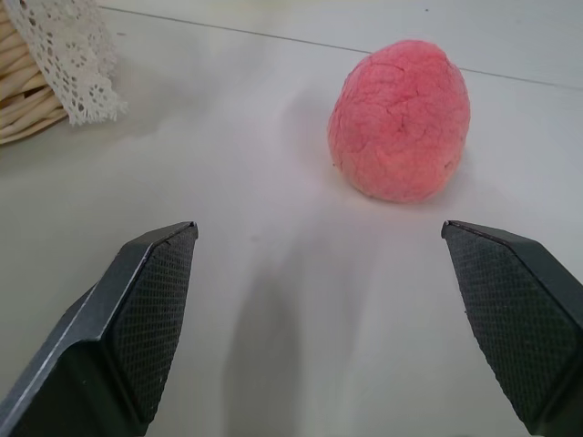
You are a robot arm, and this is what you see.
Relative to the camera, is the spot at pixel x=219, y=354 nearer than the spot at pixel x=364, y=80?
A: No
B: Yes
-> B
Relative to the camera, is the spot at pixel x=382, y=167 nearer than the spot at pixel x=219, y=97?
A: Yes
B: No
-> A
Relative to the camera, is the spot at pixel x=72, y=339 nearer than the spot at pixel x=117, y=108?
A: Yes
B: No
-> A
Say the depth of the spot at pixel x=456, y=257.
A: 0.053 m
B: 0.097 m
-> B
